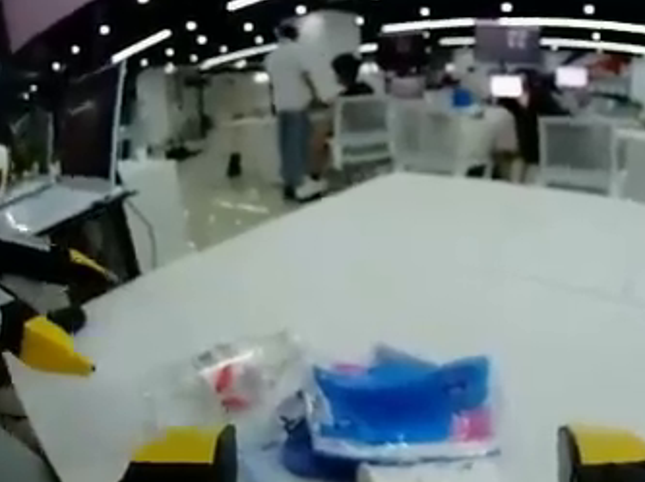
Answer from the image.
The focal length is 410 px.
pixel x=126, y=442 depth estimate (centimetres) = 31.9
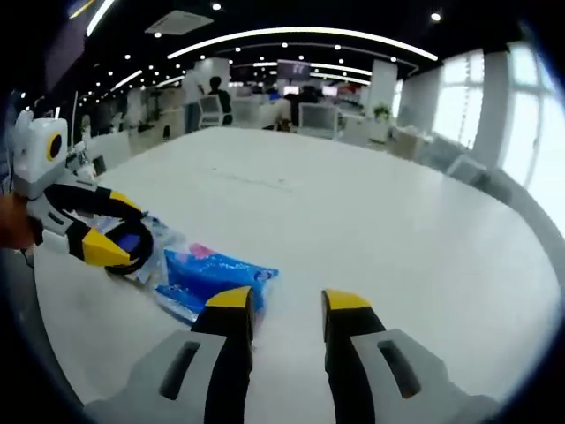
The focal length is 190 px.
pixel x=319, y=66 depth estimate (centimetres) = 418.8
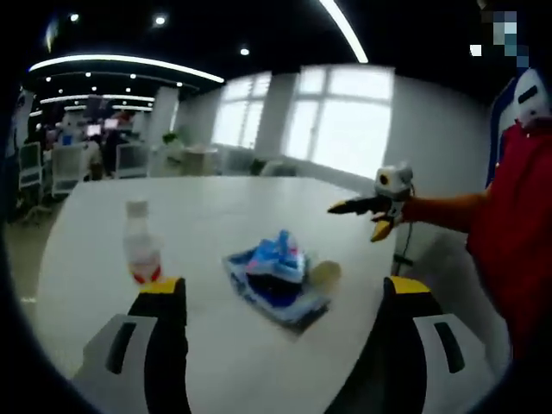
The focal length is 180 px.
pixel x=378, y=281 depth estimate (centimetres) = 39.5
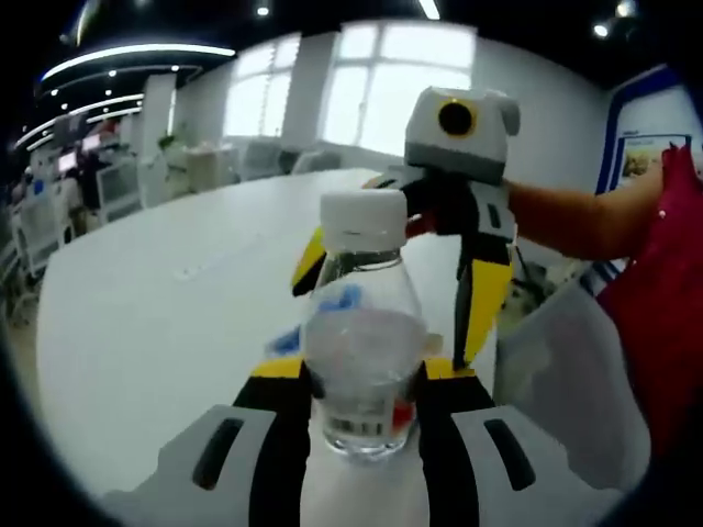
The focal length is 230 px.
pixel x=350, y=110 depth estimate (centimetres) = 240.6
